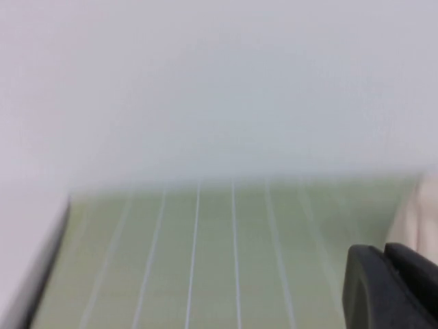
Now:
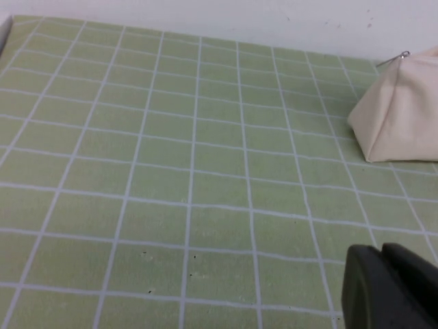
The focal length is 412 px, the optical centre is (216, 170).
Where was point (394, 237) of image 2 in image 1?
out of view
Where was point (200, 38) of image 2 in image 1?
[232, 181]
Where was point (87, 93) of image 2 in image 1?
[140, 255]
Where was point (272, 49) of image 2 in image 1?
[298, 178]
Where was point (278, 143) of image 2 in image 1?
[318, 271]
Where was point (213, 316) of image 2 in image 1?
out of view
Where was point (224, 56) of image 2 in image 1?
[255, 194]
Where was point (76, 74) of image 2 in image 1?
[130, 238]
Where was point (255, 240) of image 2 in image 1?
out of view
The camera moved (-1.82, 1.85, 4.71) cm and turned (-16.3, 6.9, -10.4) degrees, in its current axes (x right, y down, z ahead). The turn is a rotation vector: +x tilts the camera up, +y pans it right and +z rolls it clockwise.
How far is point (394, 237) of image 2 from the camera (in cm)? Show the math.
In image 1: out of view, so can't triangulate
Depth ≈ 34.3 cm
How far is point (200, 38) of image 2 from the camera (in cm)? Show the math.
In image 1: (232, 181)
Lens distortion: small
With the camera's turn undone = (232, 181) rotated by (16.3, -6.9, 10.4) degrees = (191, 60)
Parallax in y = 60 - 38 = 22 px
Pixels from centre = 60 - 170 = -110 px
Depth = (focal length * move down - pixels from centre * move ahead) / parallax = (412 * 1.85 - (-110) * 4.71) / 22 = (762.2 - (-518.1)) / 22 = 1280.3 / 22 = 58.2 cm
